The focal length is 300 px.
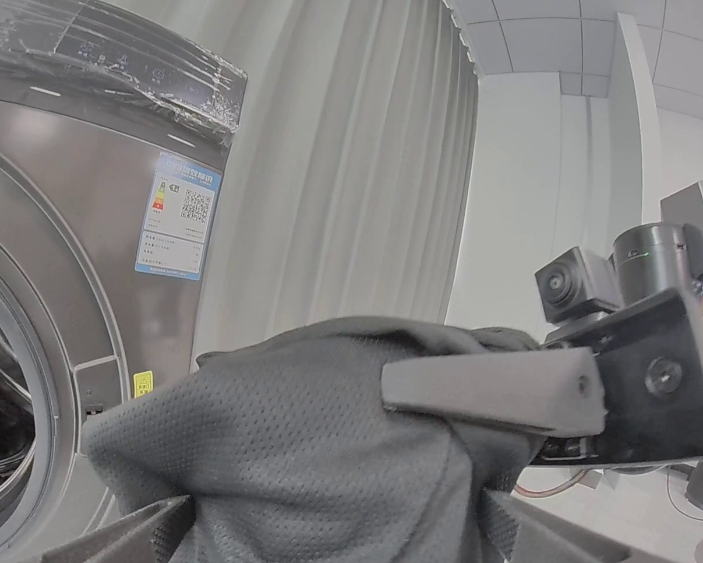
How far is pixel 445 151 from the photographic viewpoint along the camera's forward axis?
1.896m

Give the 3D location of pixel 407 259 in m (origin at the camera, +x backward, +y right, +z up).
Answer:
(-1.637, 0.301, 0.124)

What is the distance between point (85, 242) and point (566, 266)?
0.317 m

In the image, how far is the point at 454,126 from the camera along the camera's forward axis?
1.988 m

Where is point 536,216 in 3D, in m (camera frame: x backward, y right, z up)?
(-2.187, 1.420, 0.548)

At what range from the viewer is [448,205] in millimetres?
2072

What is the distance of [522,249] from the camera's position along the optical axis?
2205 millimetres

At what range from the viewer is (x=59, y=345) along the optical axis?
182mm

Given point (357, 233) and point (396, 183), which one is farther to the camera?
point (396, 183)

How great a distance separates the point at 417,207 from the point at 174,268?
4.998 ft

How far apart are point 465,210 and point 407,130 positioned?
3.933 feet

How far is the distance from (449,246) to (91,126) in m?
2.236

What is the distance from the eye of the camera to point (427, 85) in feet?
5.208

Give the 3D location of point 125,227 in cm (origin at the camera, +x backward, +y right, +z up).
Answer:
(-22.0, -18.8, 5.4)

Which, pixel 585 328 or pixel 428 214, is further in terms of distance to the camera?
pixel 428 214

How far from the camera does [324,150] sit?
3.314 feet

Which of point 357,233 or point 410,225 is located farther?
point 410,225

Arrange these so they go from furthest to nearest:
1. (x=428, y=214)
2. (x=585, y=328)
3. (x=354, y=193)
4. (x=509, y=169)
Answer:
(x=509, y=169) > (x=428, y=214) > (x=354, y=193) > (x=585, y=328)

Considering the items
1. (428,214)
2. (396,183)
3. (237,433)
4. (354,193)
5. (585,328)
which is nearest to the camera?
(237,433)

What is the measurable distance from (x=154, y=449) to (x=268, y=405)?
3.8 centimetres

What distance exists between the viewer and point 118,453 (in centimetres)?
6.4

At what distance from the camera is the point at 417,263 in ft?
5.743

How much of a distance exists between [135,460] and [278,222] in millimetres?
881
